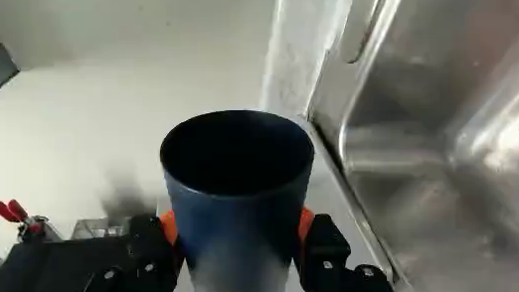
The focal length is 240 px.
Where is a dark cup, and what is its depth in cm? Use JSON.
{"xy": [238, 166], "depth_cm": 15.5}
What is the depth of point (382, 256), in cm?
26.4
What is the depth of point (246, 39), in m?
0.410
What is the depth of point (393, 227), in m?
0.297
